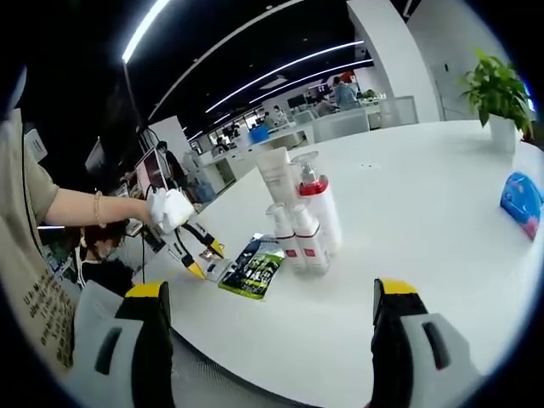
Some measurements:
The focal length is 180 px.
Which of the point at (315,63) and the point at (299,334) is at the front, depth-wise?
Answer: The point at (299,334), I think.
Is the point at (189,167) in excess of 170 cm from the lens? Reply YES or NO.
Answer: YES
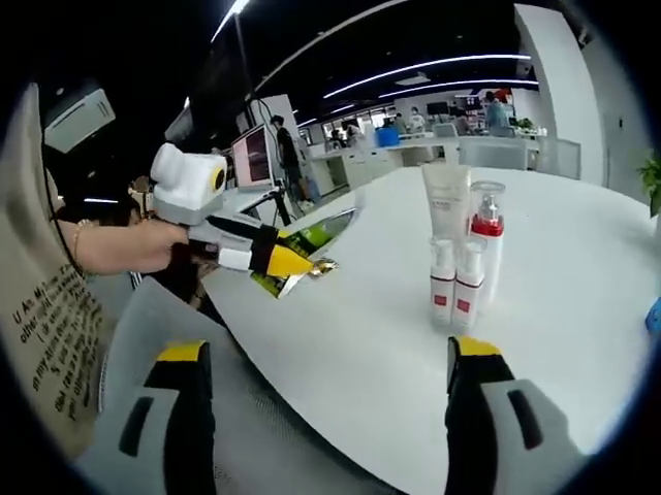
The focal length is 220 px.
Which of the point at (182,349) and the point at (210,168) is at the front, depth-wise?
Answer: The point at (182,349), I think.
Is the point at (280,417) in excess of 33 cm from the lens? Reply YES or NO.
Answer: NO
